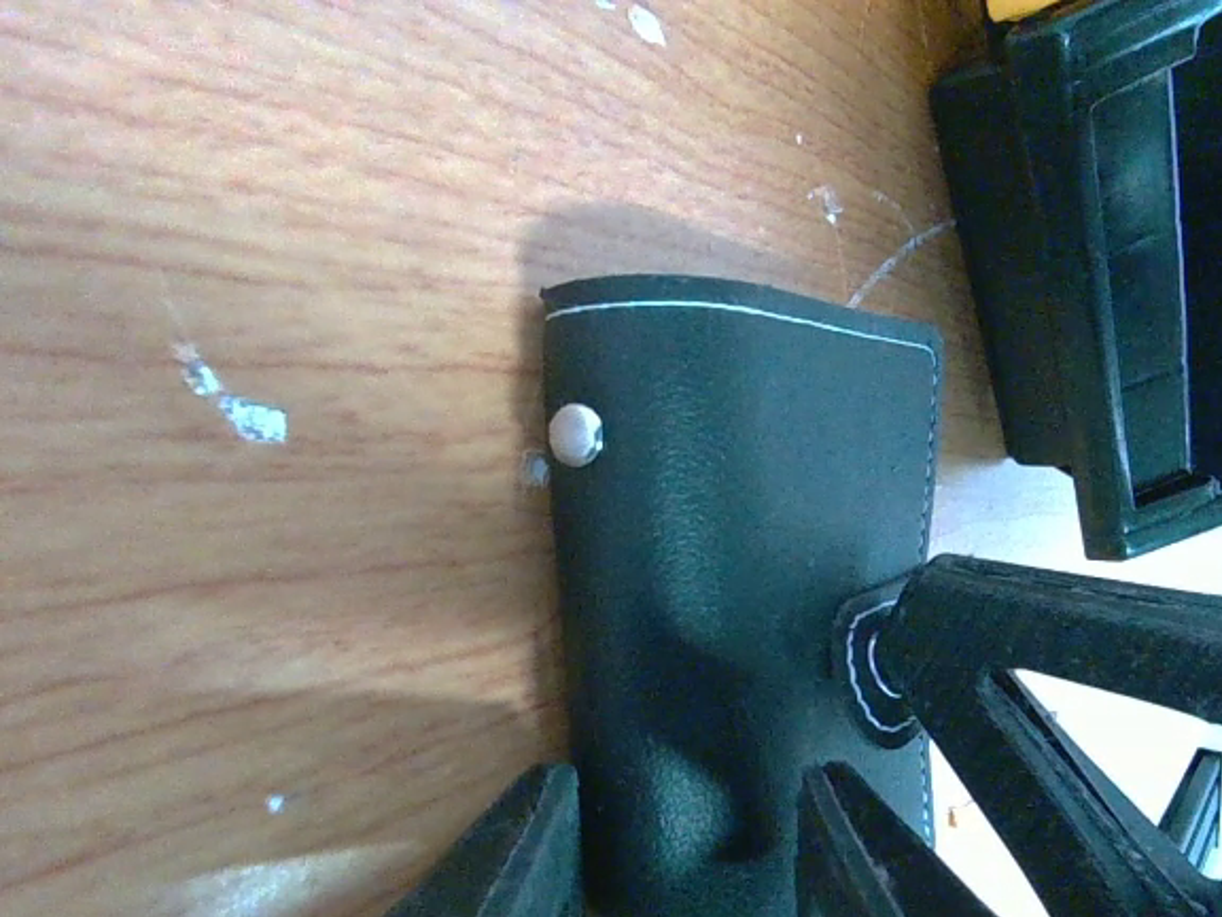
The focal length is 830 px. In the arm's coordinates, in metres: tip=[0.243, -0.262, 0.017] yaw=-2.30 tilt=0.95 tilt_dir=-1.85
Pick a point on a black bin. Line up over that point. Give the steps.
Black bin: pixel (1153, 153)
Where the gripper would land: (683, 816)
Gap right in the picture ~ 0.098 m
Gap up in the picture ~ 0.094 m
Picture right, in the arm's axes = (cos(yaw), sin(yaw)) = (cos(-2.30), sin(-2.30)) = (-0.666, -0.746)
Picture up, in the arm's axes = (-sin(yaw), cos(yaw)) = (0.746, -0.666)
Move = gap right * picture right + gap up * picture up = 0.098 * (-0.666, -0.746) + 0.094 * (0.746, -0.666) = (0.005, -0.136) m
New position = tip + move = (0.243, -0.262) + (0.005, -0.136) = (0.248, -0.398) m
Distance to move = sqrt(0.005**2 + (-0.136)**2) = 0.136 m
Already lined up (within 0.02 m)? 0.136 >= 0.02, so no
